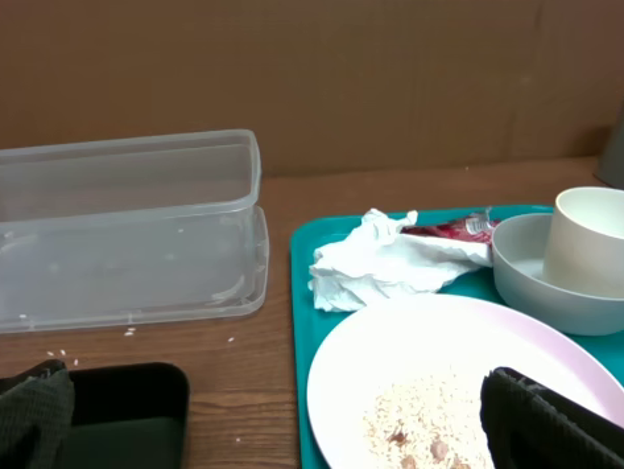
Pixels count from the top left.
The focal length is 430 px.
<question>To push the plate at pixel (417, 334) off the nearer of the photo's left and right edges, which side of it do I poke, left or right?</question>
<answer>Left.</answer>
<question>Would cropping away the left half of the photo leave the part of the grey bowl at pixel (582, 315) in it?</question>
<answer>Yes.</answer>
